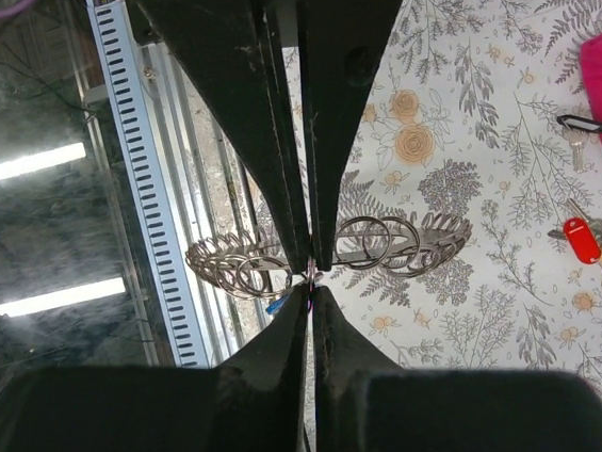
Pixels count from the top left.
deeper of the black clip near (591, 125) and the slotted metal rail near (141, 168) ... the slotted metal rail
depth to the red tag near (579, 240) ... 0.404 metres
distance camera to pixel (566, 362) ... 0.423 metres
